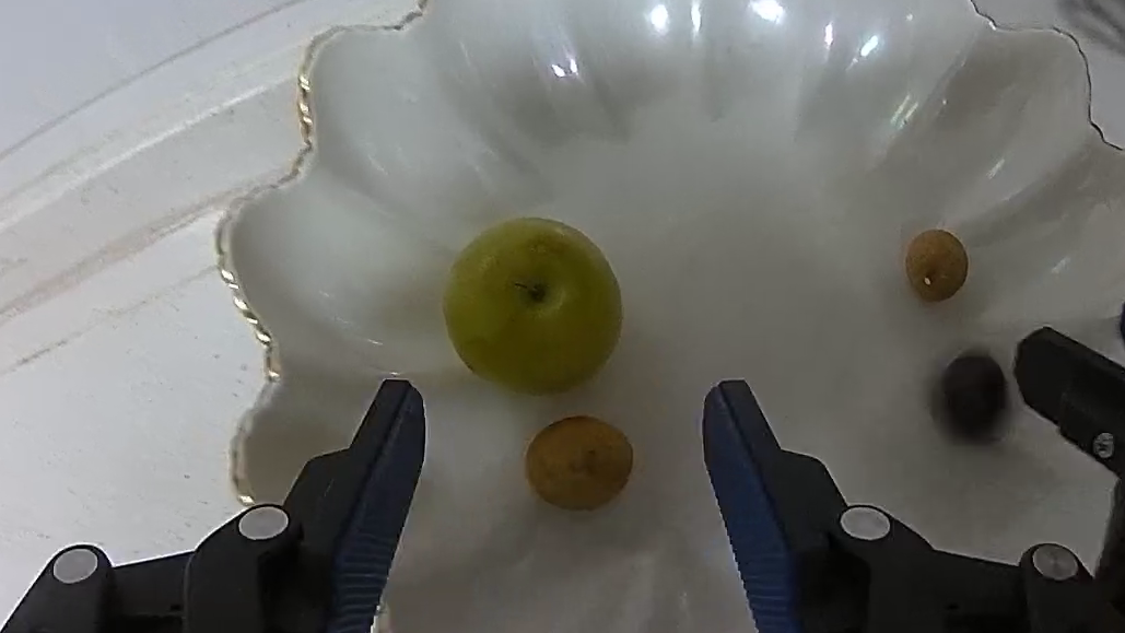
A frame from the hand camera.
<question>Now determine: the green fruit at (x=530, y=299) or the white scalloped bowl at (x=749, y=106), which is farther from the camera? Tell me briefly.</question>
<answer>The white scalloped bowl is farther.</answer>
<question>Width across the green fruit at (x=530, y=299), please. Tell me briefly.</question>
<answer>I'd estimate 4.7 cm.</answer>
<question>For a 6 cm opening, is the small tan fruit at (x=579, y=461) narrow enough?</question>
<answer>yes</answer>
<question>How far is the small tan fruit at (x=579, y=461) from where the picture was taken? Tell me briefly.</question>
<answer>That's 17.0 cm.</answer>
